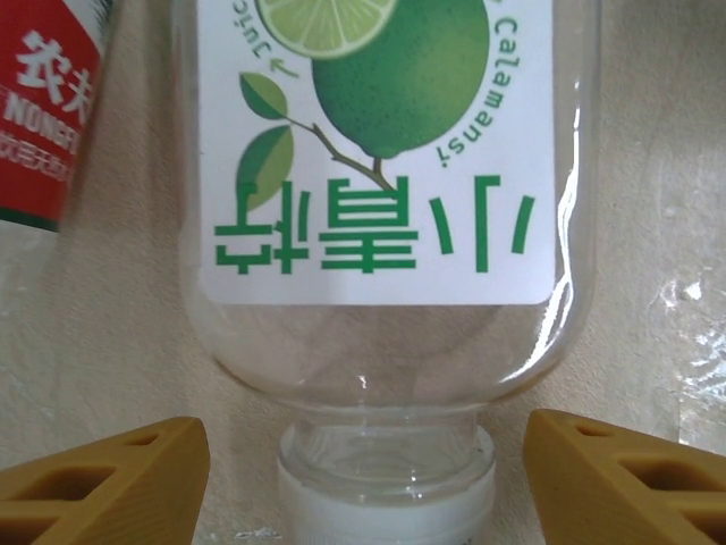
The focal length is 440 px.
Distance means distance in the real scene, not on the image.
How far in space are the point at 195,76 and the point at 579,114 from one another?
82 millimetres

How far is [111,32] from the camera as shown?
11.1cm

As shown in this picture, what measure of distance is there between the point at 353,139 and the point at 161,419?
0.305 ft

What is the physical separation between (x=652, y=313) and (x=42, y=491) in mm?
123

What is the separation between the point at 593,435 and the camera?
0.078m

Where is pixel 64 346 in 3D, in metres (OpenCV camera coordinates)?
(-0.079, 0.021, 0.117)

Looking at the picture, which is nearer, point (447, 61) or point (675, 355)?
point (447, 61)

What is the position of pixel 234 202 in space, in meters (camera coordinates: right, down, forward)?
(-0.019, -0.010, 0.066)

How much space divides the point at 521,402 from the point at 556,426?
0.024 metres

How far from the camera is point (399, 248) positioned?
0.063 metres

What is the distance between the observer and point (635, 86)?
0.320 ft

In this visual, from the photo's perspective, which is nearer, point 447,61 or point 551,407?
point 447,61

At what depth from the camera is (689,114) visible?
9.7 centimetres

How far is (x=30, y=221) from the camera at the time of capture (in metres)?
0.102

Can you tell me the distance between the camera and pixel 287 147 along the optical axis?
6.5 centimetres

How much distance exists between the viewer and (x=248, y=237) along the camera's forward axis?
0.066 meters

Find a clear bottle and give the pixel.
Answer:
(386, 227)

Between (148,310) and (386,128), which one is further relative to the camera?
(148,310)
